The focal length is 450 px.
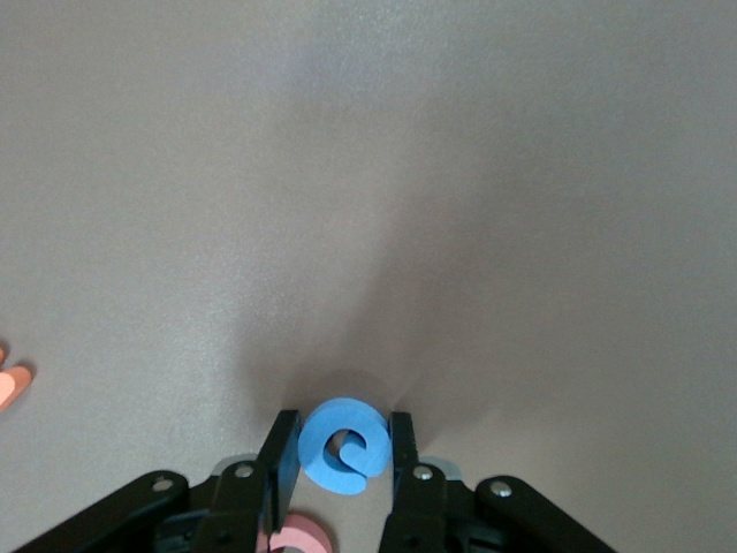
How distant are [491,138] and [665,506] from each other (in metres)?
0.147

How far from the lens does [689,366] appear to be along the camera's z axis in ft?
0.509

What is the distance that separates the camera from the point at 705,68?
0.468ft

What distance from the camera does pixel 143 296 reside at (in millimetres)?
150

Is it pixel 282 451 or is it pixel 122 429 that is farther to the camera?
pixel 122 429

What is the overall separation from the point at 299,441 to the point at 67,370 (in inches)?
3.34

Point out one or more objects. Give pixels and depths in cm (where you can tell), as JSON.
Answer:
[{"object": "pink letter", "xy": [303, 539]}, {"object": "blue letter", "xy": [344, 446], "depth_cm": 14.9}]

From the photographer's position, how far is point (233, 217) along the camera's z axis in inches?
5.80

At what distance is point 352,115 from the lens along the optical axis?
0.144 metres

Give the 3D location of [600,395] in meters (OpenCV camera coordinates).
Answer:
(0.080, 0.040, 0.156)

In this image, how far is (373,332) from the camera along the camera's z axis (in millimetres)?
153

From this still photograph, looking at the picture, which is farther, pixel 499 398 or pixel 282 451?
pixel 499 398

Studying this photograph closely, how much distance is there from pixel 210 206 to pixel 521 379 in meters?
0.121

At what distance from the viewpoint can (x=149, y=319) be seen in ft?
0.497

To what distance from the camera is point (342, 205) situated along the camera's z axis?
0.147 m

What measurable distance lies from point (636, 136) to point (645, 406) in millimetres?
93

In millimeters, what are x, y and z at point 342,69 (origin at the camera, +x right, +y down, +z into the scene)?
(-9, -68, 142)
